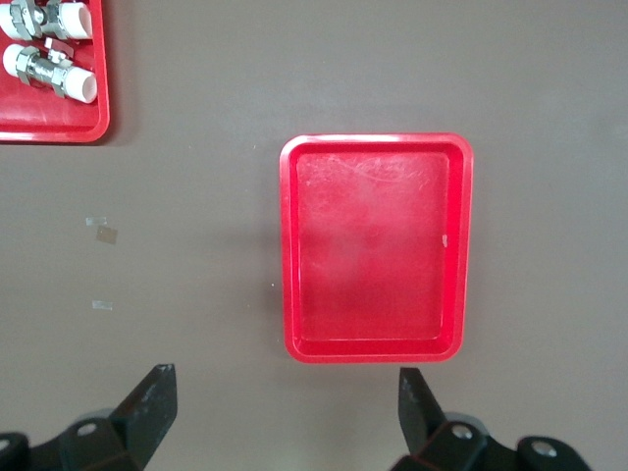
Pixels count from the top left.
<question>How far is the point at [426, 409] from me, looking through this camera? Answer in centimetres. Round it. Say it as you would aloud.</question>
<answer>Twelve centimetres</answer>
<question>Depth-wise, which is further back, the point at [153, 385] or the point at [185, 255]?</question>
<answer>The point at [185, 255]</answer>
<question>What's the distance to the point at [571, 418] from the camera position? Answer in centimetres. Round it. Say it as you would aloud.</question>
<answer>Sixty-one centimetres</answer>
<question>Calculate the distance from the point at [185, 255] to the point at [452, 225]. Answer in centimetres. Round it. Say it as you would aloud.</question>
<answer>Forty centimetres</answer>
<question>How much distance separates the camera from the point at [452, 225]? Answer in centimetres. Round it. Say it as you would aloud.</question>
<answer>Fifty-five centimetres</answer>
<question>Compute the depth of the point at [412, 218] in camera coordinates. Answer in centimetres. Round it. Say it as you would aloud.</question>
<answer>Fifty-six centimetres</answer>
